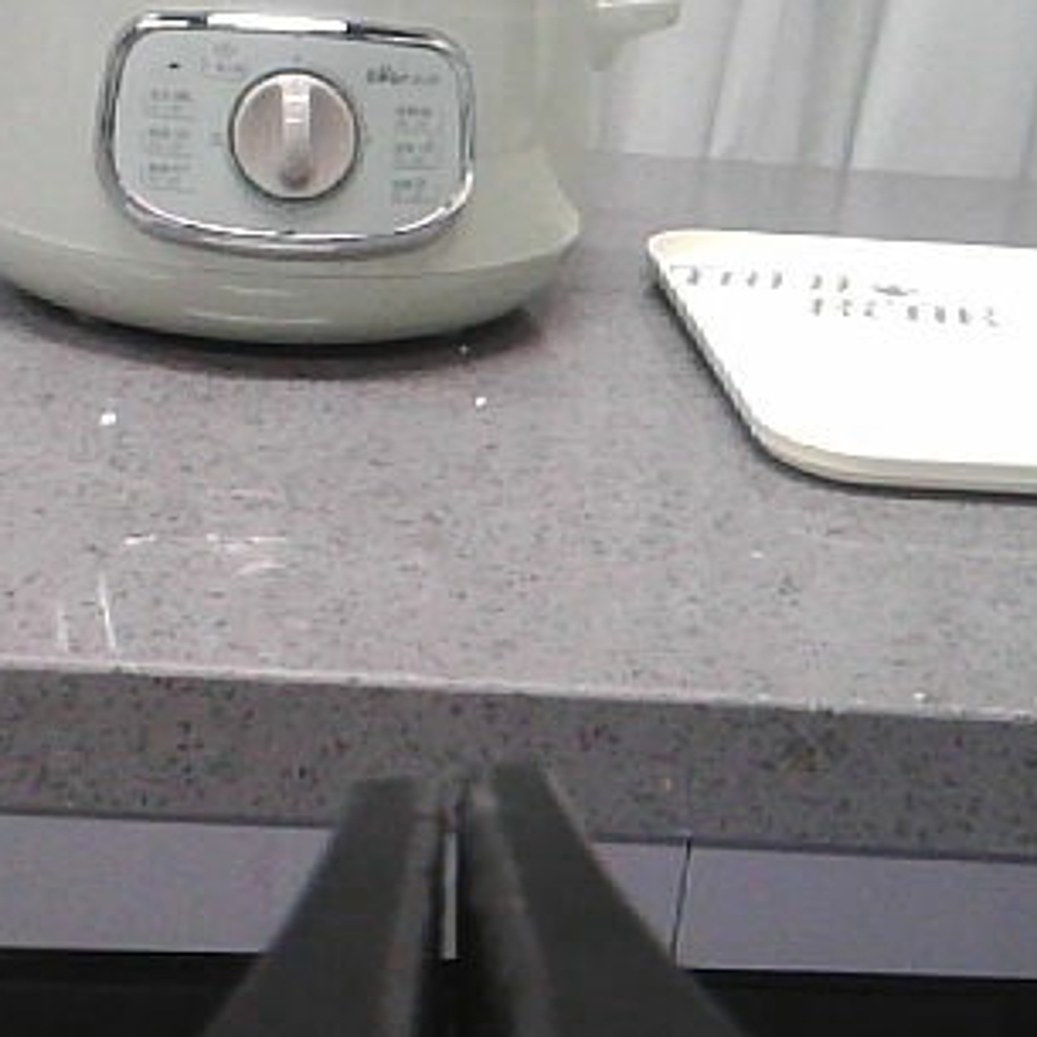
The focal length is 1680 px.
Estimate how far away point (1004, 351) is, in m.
0.646
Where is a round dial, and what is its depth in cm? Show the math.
Location: (290, 134)
Endpoints: (294, 73), (294, 198)
Size in the image = 198 − 73 = 125 px
Real size ≈ 3.8 cm
Depth = focal length × real size / size in the image = 1680 × 3.8 / 125 = 51.1 cm
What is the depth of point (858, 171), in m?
0.984
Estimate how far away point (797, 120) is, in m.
0.984
